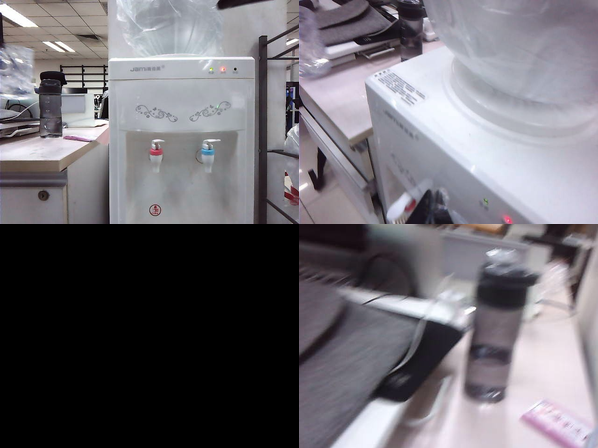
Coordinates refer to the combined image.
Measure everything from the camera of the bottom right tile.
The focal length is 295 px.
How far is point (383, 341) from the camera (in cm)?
40.3
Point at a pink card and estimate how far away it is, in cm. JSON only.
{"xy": [559, 425], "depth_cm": 41.4}
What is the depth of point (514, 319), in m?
0.383
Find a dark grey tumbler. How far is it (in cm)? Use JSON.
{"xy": [498, 334], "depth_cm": 39.2}
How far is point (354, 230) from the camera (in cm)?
48.8
